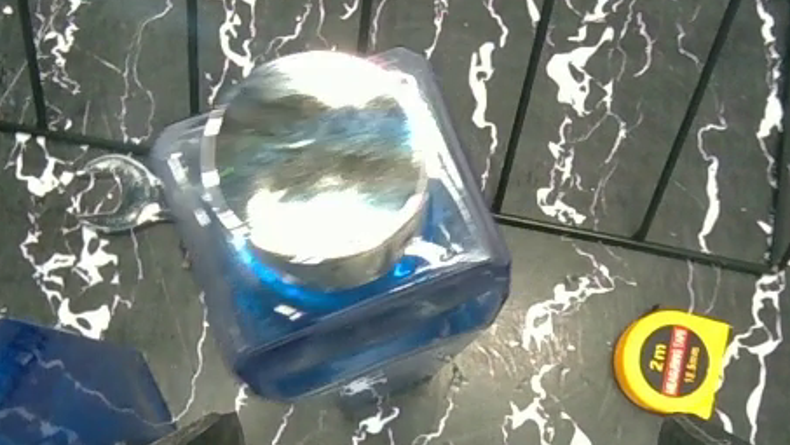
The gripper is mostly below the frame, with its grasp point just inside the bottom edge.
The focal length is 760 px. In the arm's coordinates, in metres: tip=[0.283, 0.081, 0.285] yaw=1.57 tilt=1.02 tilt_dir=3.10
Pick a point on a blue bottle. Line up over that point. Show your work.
Blue bottle: pixel (325, 205)
Going straight down, the gripper lands at: (416, 431)
Gap right in the image ≈ -0.021 m
Gap up in the image ≈ 0.032 m
Image right, in the arm's axes = (cos(yaw), sin(yaw)) = (cos(1.57), sin(1.57)) = (0.001, 1.000)
Image up, in the arm's axes = (-sin(yaw), cos(yaw)) = (-1.000, 0.001)
Move = gap right × image right + gap up × image up = -0.021 × (0.001, 1.000) + 0.032 × (-1.000, 0.001) = (-0.032, -0.021) m
Goal = tip + move = (0.283, 0.081) + (-0.032, -0.021) = (0.251, 0.060) m
Distance to move = √((-0.032)² + (-0.021)²) = 0.038 m
Lined up before moving (within 0.02 m)? 0.038 ≥ 0.02, so no
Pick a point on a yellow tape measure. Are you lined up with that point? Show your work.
Yellow tape measure: pixel (670, 346)
Going straight down, the gripper lands at: (416, 431)
Gap right in the image ≈ 0.138 m
Gap up in the image ≈ 0.045 m
Image right, in the arm's axes = (cos(yaw), sin(yaw)) = (cos(1.57), sin(1.57)) = (0.001, 1.000)
Image up, in the arm's axes = (-sin(yaw), cos(yaw)) = (-1.000, 0.001)
Move = gap right × image right + gap up × image up = 0.138 × (0.001, 1.000) + 0.045 × (-1.000, 0.001) = (-0.045, 0.138) m
Goal = tip + move = (0.283, 0.081) + (-0.045, 0.138) = (0.238, 0.219) m
Distance to move = √((-0.045)² + 0.138²) = 0.145 m
Lined up (within 0.02 m)? 0.145 ≥ 0.02, so no
